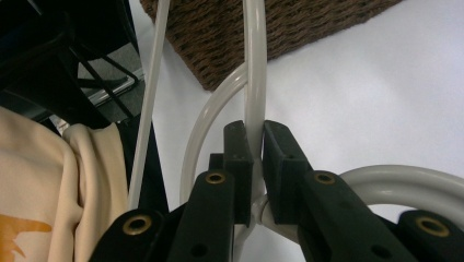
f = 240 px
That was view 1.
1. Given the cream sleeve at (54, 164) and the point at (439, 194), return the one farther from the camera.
cream sleeve at (54, 164)
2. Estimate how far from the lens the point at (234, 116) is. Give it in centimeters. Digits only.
26.3
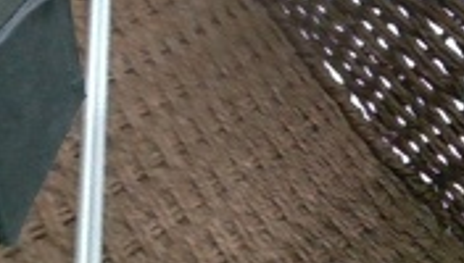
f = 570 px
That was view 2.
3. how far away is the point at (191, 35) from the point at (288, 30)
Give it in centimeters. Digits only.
5.4
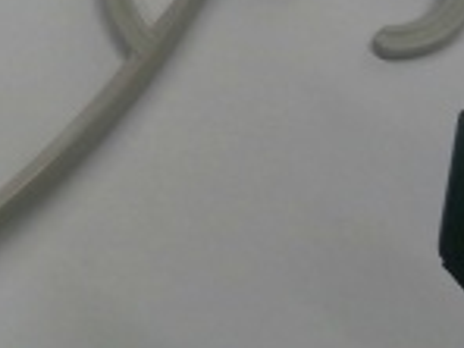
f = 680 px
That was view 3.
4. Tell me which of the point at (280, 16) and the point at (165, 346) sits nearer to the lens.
point at (165, 346)
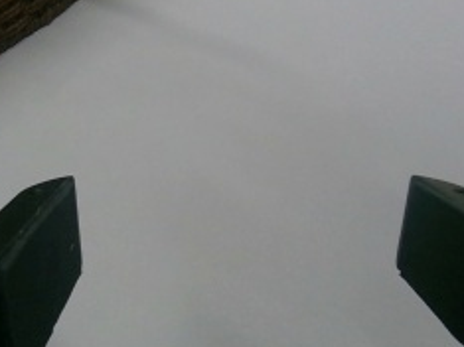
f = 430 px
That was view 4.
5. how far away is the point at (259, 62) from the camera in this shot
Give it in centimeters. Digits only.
29.2
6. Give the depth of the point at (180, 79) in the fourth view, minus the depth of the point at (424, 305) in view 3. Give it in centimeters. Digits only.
8.4
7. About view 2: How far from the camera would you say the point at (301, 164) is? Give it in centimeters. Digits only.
27.9
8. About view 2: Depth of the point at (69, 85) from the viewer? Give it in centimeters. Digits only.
10.7
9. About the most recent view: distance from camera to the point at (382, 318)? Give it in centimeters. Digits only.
19.7
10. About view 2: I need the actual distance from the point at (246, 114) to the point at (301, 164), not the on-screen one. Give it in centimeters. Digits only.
3.7
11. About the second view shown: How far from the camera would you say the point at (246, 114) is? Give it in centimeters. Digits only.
28.6
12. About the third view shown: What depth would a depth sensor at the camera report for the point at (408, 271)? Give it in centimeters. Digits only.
21.0
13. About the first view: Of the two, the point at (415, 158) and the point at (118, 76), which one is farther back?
point at (118, 76)
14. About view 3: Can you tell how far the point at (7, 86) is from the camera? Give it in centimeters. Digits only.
22.7
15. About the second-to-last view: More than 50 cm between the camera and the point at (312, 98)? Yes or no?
No
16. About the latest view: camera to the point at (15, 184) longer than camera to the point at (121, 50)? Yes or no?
No
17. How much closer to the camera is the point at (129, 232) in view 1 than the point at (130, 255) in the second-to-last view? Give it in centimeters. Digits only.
15.1
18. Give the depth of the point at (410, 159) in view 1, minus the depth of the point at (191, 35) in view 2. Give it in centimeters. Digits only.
-10.8
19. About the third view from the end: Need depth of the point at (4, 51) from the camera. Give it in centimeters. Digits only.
8.3
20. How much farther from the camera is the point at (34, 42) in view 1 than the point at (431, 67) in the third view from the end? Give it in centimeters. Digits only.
9.6
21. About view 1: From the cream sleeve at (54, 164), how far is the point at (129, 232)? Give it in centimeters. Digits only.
34.0
